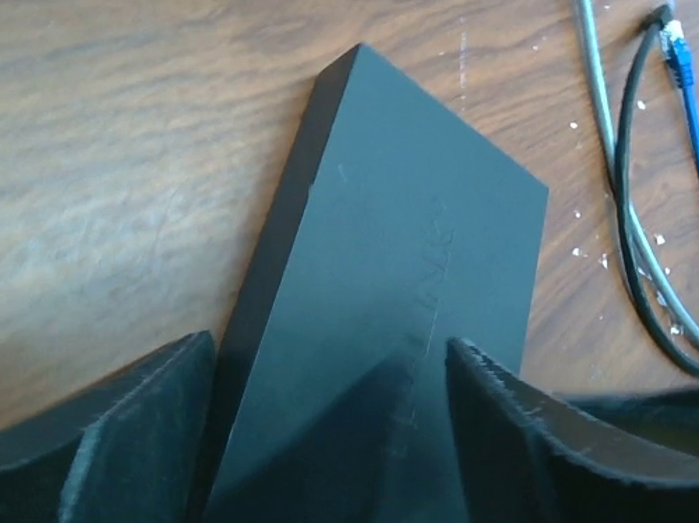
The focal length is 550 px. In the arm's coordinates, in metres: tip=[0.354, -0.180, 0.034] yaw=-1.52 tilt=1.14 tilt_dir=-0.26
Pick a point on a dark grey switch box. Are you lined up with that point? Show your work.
Dark grey switch box: at (399, 240)
Spot straight below the gripper: (327, 348)
Error right in the picture ≈ 0.025 m
Error up in the picture ≈ 0.034 m
Picture right, in the arm's axes = (cos(yaw), sin(yaw)) = (cos(-1.52), sin(-1.52)) = (0.051, -0.999)
Picture up, in the arm's axes = (-sin(yaw), cos(yaw)) = (0.999, 0.051)
Move = error right · picture right + error up · picture up = 0.025 · (0.051, -0.999) + 0.034 · (0.999, 0.051) = (0.035, -0.023) m
Target = tip + move = (0.354, -0.180) + (0.035, -0.023) = (0.389, -0.203) m
Length of the move = √(0.035² + (-0.023)²) = 0.042 m
Lined up (within 0.02 m)? 0.042 ≥ 0.02, so no
